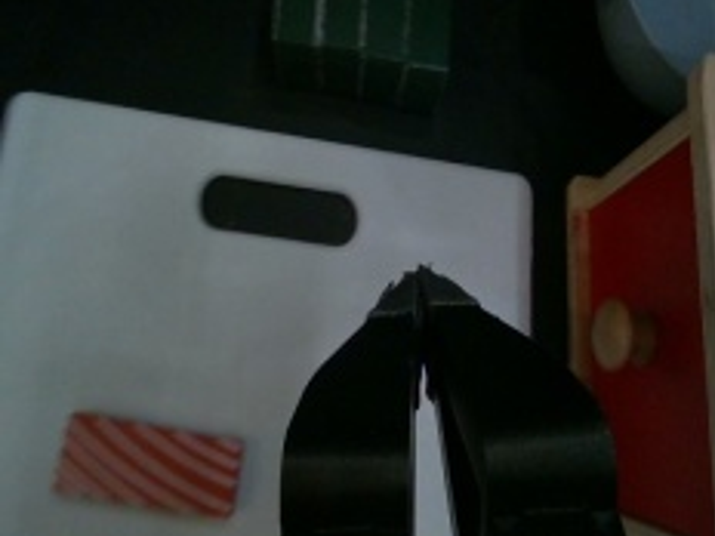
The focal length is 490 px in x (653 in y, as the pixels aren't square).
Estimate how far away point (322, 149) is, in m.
0.25
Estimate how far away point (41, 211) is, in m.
0.23
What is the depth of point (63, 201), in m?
0.23
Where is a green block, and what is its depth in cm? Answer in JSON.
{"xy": [297, 50], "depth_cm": 23.0}
